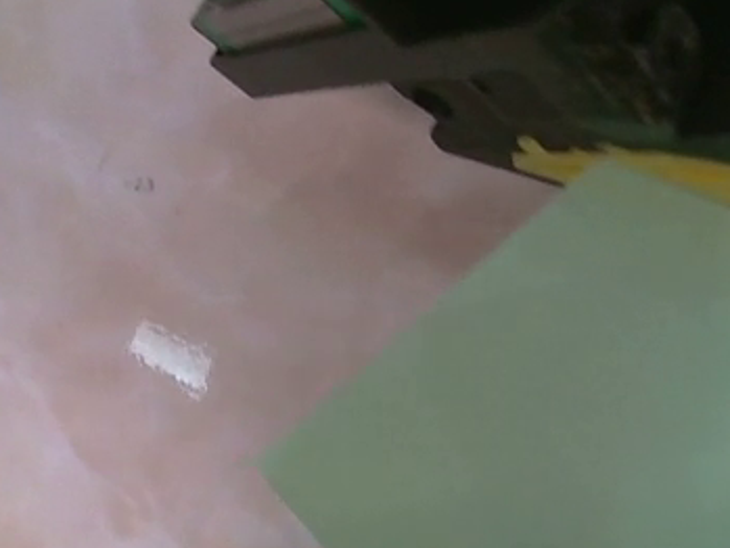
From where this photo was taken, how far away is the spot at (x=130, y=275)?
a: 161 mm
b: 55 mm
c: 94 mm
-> a
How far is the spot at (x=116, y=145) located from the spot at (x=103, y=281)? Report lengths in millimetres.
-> 29 mm
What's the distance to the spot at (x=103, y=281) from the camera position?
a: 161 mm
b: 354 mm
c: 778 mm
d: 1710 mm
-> a
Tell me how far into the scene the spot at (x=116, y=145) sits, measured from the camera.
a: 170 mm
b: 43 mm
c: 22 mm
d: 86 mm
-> a
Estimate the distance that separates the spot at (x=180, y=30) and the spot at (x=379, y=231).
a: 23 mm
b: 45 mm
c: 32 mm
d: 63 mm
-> d
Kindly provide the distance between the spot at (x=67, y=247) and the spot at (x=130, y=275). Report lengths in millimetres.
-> 15 mm
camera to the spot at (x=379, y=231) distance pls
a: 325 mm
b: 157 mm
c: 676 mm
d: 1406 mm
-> b
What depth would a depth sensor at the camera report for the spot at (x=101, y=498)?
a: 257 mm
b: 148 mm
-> b
